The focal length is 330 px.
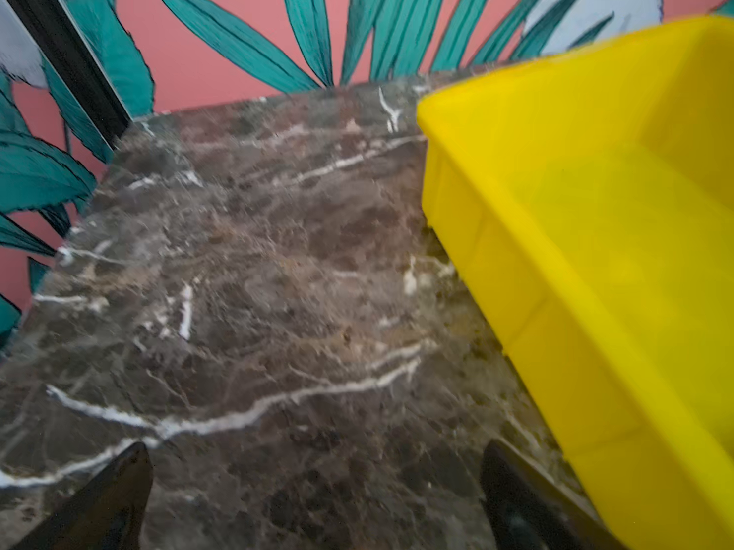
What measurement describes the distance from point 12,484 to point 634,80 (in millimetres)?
419

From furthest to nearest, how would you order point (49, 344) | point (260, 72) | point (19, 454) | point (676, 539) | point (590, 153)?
1. point (260, 72)
2. point (590, 153)
3. point (49, 344)
4. point (19, 454)
5. point (676, 539)

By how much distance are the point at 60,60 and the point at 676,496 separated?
1.733 feet

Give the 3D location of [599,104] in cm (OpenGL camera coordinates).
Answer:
(14.5, 10.1, -23.7)

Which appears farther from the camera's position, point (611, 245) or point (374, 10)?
point (374, 10)

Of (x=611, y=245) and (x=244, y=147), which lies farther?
(x=244, y=147)

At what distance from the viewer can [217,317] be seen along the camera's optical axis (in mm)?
205

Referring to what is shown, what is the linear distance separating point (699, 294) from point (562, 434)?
11.3cm

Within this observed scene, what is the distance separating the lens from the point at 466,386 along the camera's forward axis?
18.4 cm

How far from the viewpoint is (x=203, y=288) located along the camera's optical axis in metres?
0.217

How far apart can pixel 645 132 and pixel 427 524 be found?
27.9 cm

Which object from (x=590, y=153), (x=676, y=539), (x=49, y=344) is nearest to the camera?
(x=676, y=539)

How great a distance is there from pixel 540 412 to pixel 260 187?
9.25 inches

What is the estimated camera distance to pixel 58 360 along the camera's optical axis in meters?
0.189

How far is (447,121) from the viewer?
7.87 inches

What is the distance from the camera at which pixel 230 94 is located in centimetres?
37.7

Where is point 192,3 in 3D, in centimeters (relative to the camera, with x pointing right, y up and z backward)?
(-17.5, 25.4, -30.6)

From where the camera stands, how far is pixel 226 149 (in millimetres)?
300

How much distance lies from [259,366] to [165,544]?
86mm

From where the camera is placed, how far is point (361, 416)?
17.4 centimetres

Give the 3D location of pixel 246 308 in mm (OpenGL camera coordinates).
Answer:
(-79, -21, -208)

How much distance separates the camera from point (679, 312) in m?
0.202

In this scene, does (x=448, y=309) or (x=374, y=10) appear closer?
(x=448, y=309)
